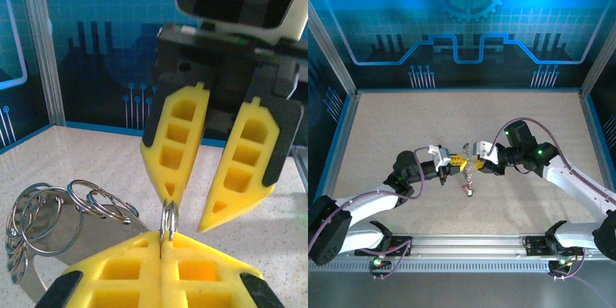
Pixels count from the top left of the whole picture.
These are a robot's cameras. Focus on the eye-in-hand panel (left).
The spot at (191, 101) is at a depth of 0.117 meters.
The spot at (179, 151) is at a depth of 0.116 meters.
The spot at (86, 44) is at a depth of 0.721 meters.
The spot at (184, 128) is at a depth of 0.116 meters.
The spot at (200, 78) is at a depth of 0.120 meters.
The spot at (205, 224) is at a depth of 0.111 meters.
